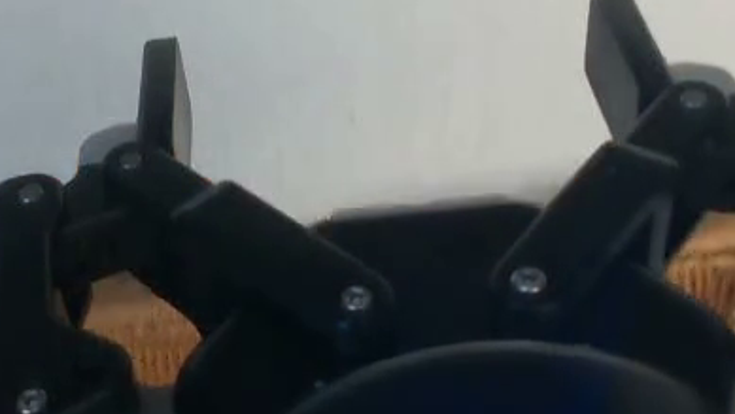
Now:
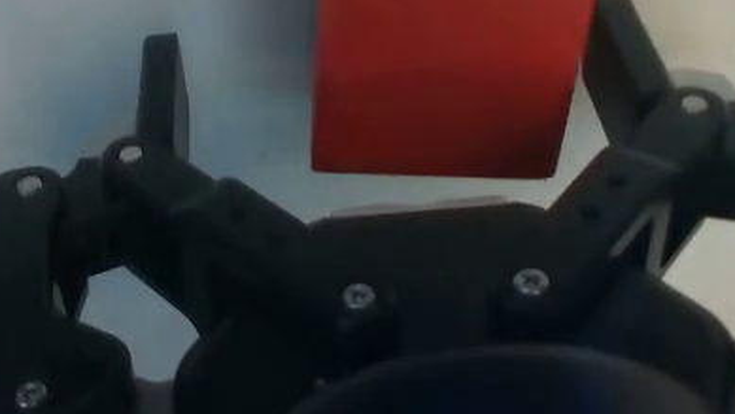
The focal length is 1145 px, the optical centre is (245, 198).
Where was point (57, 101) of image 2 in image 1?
out of view
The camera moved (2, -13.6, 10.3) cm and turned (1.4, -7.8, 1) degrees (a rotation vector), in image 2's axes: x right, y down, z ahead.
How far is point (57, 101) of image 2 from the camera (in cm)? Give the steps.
Same point in image 1: out of view, so can't triangulate
Depth: about 28.2 cm
